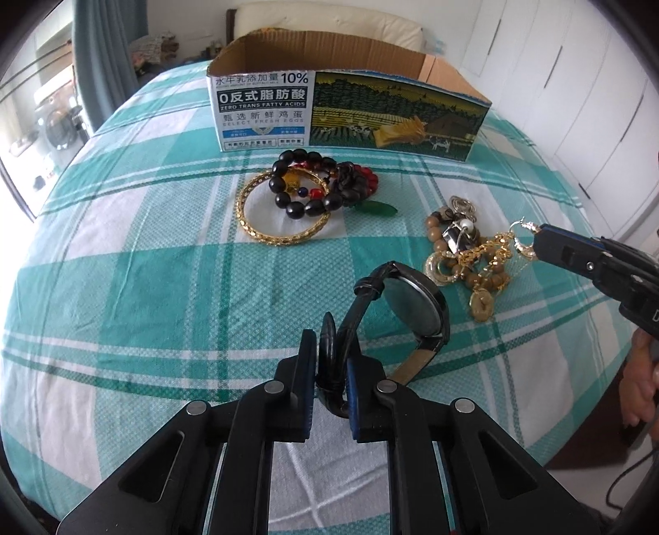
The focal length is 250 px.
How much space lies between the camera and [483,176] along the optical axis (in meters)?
0.24

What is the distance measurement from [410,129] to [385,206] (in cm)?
10.1

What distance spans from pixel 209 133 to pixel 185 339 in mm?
224

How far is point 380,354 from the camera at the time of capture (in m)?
0.13

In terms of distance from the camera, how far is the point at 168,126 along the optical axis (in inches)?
9.33

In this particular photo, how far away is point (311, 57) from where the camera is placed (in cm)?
27.4

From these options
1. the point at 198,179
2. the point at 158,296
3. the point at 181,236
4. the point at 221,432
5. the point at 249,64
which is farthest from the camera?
the point at 249,64

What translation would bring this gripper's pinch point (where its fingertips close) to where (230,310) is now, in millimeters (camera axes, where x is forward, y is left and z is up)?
(4, 54, 13)

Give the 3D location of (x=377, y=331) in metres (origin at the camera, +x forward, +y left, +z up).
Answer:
(0.139, -0.028, -0.033)

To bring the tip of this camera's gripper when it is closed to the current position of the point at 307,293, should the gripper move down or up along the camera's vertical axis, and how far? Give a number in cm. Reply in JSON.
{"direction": "up", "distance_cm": 2.3}

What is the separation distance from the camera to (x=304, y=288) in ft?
0.48

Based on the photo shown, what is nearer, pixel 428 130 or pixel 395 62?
pixel 428 130

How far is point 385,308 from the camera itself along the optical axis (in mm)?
146

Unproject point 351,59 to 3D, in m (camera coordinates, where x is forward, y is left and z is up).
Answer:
(0.281, -0.035, 0.319)

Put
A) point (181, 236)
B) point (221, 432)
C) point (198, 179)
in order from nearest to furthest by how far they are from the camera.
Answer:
point (221, 432) → point (181, 236) → point (198, 179)

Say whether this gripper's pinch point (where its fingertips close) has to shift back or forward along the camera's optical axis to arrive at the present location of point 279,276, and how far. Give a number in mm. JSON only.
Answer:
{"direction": "forward", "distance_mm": 19}

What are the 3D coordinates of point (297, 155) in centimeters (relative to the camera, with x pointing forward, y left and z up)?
(17.7, 2.2, 8.9)

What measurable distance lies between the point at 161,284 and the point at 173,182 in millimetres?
103

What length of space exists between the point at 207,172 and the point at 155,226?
0.223 feet

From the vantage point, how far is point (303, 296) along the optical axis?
0.14 metres

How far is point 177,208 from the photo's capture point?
169 mm

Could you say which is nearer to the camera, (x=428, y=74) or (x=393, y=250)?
(x=393, y=250)

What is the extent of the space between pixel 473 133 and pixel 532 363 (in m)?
0.23

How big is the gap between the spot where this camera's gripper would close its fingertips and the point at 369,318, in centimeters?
2.8

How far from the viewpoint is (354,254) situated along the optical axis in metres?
0.16

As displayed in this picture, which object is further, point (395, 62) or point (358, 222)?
point (395, 62)

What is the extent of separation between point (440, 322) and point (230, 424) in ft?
0.32
